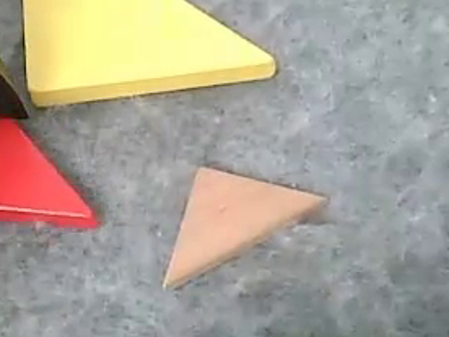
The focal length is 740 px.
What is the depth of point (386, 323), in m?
0.187
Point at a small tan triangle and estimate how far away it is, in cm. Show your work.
Pixel: (228, 222)
Edge pixels: (208, 168), (248, 248)
Size in pixels = √((248 − 208)² + (248 − 168)²) = 89 px
Physical size ≈ 2.4 cm
Distance = focal length × physical size / size in pixels = 740 × 2.4 / 89 = 20.0 cm
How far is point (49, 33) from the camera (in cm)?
21.2
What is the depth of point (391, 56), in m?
0.212
